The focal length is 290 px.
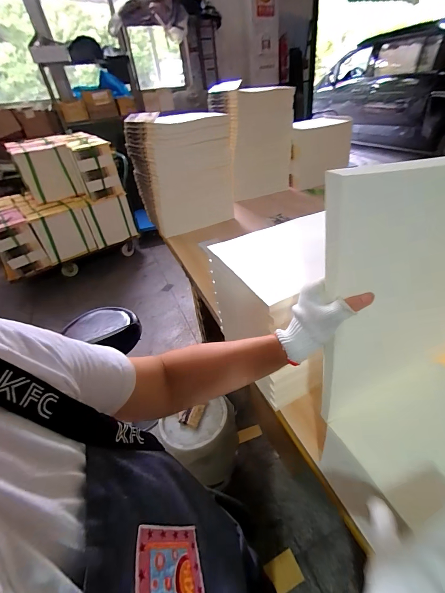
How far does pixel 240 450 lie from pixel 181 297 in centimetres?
134.7

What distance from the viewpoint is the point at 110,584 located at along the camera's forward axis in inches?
8.10

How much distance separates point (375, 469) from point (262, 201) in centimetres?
158.3

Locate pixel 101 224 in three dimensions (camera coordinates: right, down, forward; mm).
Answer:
(-1009, -619, 2644)

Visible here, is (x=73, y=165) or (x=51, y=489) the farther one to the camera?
(x=73, y=165)

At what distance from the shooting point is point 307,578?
0.988 meters

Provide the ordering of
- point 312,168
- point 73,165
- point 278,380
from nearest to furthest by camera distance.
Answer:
point 278,380 → point 312,168 → point 73,165

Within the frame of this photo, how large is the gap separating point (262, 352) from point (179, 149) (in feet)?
3.675

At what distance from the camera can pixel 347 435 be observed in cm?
43.7

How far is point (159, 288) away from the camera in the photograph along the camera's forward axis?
8.624 ft

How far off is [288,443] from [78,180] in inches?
97.59

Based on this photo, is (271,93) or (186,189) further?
(271,93)

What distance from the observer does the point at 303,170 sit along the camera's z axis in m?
1.711

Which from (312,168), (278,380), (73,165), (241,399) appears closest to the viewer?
(278,380)

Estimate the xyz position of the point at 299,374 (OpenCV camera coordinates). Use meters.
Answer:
(0.165, 0.161, 0.588)

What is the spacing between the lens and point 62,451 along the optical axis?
23.0cm

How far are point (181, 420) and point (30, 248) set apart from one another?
2078mm

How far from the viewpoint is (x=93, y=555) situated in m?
0.205

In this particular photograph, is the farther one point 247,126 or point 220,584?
point 247,126

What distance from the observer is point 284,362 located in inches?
14.87

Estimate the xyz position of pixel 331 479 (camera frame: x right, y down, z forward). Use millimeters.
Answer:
(196, 321, 488)

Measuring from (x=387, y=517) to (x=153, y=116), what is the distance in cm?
137.3

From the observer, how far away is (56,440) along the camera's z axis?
0.767 ft
